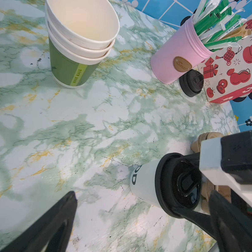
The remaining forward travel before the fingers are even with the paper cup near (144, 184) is 4.0 in.
